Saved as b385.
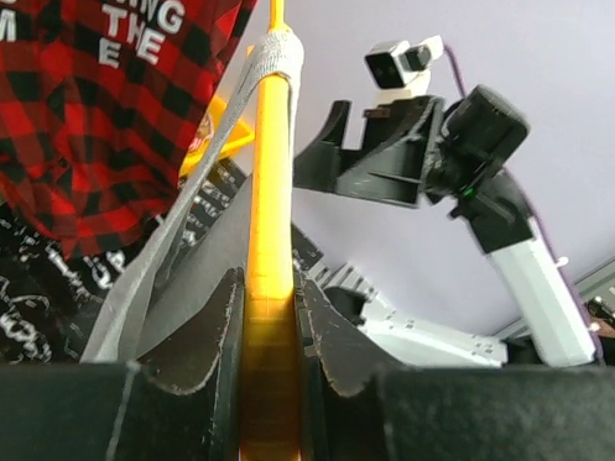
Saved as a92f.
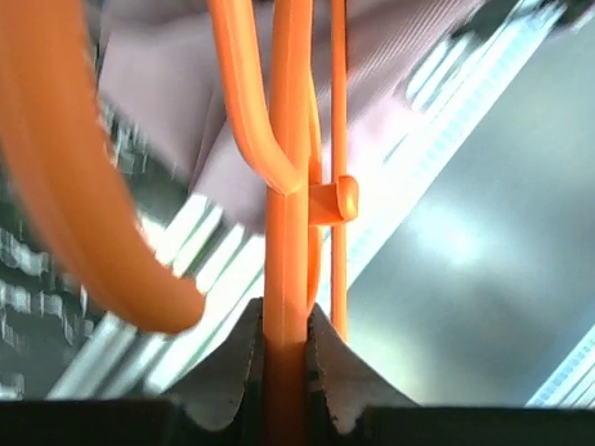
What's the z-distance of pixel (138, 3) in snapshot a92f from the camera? I'd say 34.4 cm.
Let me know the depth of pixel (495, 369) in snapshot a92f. Approximately 58.6 cm.
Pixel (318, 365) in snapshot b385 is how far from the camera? Somewhere near 8.4 cm.
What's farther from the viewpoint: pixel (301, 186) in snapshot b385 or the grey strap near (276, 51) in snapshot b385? Pixel (301, 186) in snapshot b385 sits farther back.
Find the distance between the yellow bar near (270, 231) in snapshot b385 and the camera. Somewhere near 13.9 cm.
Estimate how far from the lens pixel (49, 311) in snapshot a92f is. Depth: 39.5 cm.
